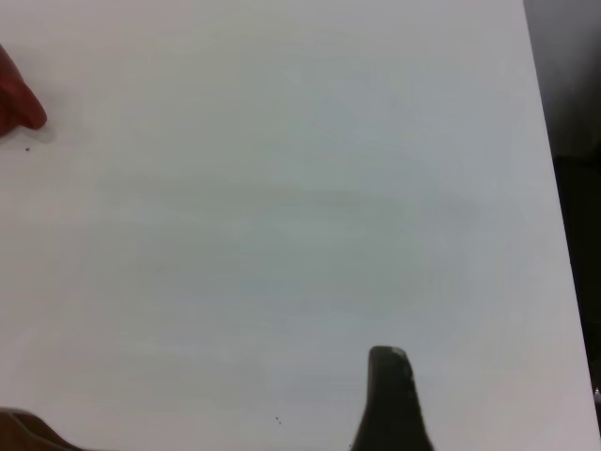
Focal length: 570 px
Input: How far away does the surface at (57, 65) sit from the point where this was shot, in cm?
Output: 61.1 centimeters
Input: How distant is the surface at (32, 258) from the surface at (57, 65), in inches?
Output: 9.0 inches
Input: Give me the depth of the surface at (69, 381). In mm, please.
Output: 456 millimeters
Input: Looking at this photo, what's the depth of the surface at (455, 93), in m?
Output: 0.606 meters
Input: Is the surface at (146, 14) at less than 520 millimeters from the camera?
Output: No
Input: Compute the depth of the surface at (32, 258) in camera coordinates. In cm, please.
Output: 50.5 centimeters
